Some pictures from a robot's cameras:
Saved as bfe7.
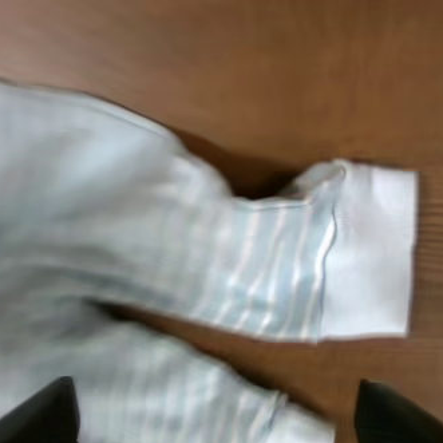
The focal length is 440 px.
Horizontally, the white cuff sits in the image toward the right.
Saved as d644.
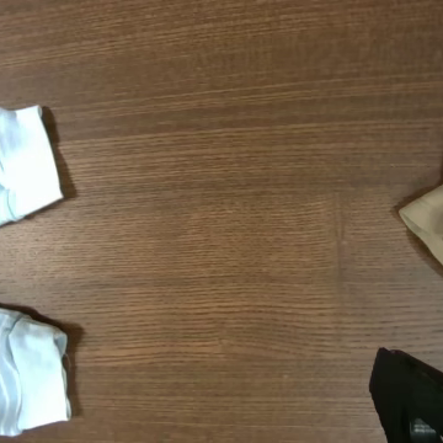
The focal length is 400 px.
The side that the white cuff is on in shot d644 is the left.
